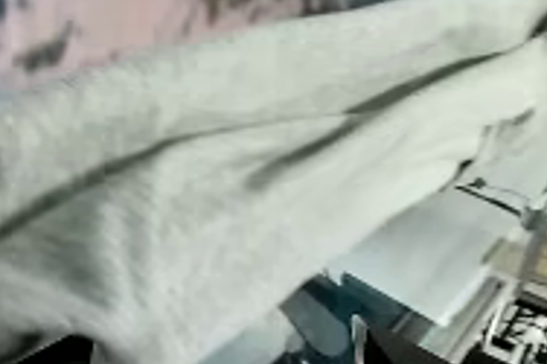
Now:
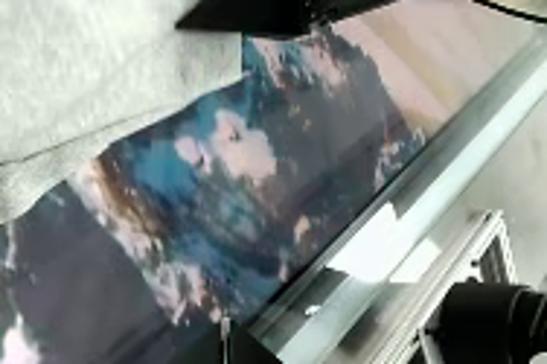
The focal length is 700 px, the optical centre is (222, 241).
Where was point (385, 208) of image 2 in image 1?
[453, 279]
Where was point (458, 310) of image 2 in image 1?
out of view
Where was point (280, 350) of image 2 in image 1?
out of view
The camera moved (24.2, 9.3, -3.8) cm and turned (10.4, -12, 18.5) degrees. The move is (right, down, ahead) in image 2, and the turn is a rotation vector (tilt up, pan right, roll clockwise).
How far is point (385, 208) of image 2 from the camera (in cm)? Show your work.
Match in image 1: (453, 279)
Lens distortion: small
Corrected for the turn = (453, 279) rotated by (-10.4, 12, -18.5) degrees = (656, 307)
Parallax in x = 656 − 385 = 271 px
Pixels from centre = 656 − 222 = 434 px
Depth = (focal length × move right − pixels from centre × move ahead) / parallax = (700 × 24.2 − 434 × (-3.8)) / 271 = (16940 − (-1649.2)) / 271 = 18589.2 / 271 = 68.6 cm
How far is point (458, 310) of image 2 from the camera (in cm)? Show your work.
Match in image 1: out of view, so can't triangulate
Depth ≈ 70.8 cm
